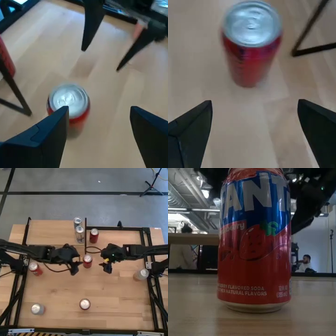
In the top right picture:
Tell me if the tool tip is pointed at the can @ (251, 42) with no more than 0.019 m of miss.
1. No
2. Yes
1.
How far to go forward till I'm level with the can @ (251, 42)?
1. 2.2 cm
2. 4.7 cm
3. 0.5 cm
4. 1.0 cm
2.
